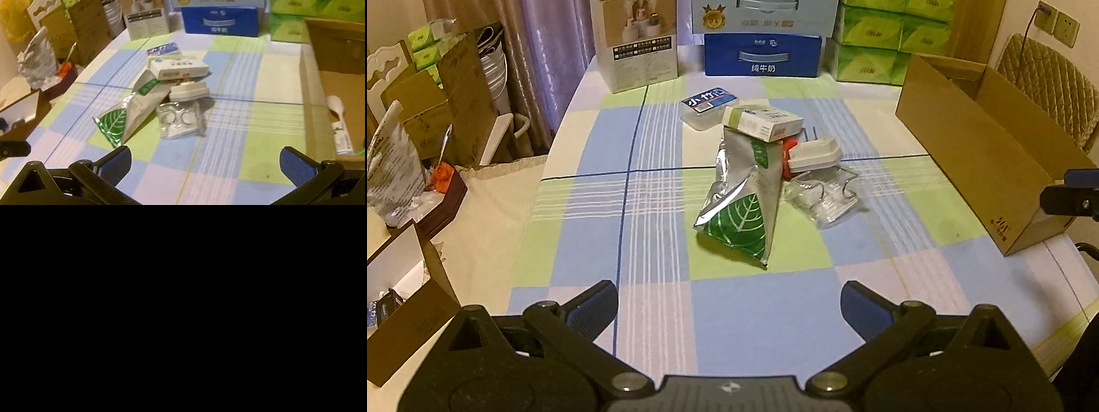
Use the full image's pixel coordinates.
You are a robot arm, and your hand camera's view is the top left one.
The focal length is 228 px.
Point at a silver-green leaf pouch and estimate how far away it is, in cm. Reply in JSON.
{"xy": [124, 114], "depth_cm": 39.6}
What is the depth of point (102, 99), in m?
0.495
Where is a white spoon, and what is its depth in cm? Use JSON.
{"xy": [336, 105], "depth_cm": 36.1}
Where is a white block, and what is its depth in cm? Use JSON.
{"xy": [190, 91], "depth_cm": 40.5}
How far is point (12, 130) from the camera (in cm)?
71.2
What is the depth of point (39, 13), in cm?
116.9
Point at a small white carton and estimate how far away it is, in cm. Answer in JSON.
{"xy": [177, 68], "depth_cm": 45.9}
